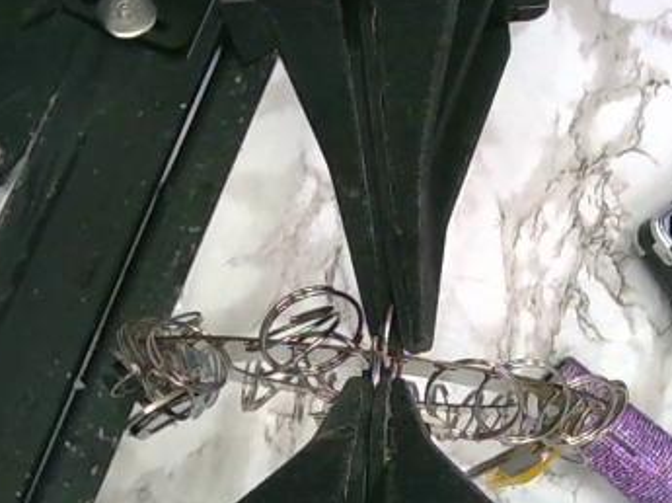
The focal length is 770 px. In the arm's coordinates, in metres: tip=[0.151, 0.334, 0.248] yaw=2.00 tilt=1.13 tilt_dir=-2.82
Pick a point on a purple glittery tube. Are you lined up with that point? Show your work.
Purple glittery tube: at (663, 478)
Going straight down, the gripper lands at: (290, 452)
Error right in the picture: about 0.176 m
Error up in the picture: about -0.015 m
Picture right, in the arm's axes = (cos(yaw), sin(yaw)) = (cos(2.00), sin(2.00)) = (-0.416, 0.909)
Picture up, in the arm's axes = (-sin(yaw), cos(yaw)) = (-0.909, -0.416)
Move = error right * picture right + error up * picture up = 0.176 * (-0.416, 0.909) + (-0.015) * (-0.909, -0.416) = (-0.060, 0.166) m
Goal = tip + move = (0.151, 0.334) + (-0.060, 0.166) = (0.091, 0.500) m
Distance to move = sqrt((-0.060)^2 + 0.166^2) = 0.177 m
Lined up (within 0.02 m)? 0.177 >= 0.02, so no
